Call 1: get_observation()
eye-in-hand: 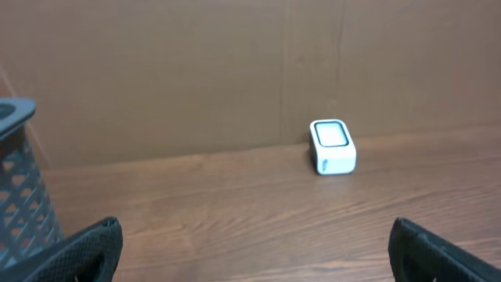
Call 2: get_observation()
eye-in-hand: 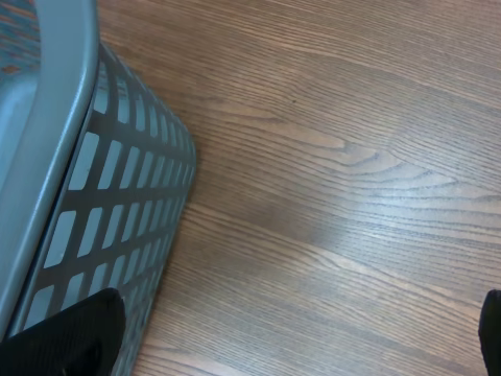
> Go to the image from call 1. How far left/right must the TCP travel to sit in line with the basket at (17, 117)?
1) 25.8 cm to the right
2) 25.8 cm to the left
2)
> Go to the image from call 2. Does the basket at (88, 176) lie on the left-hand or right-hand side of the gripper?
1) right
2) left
2)
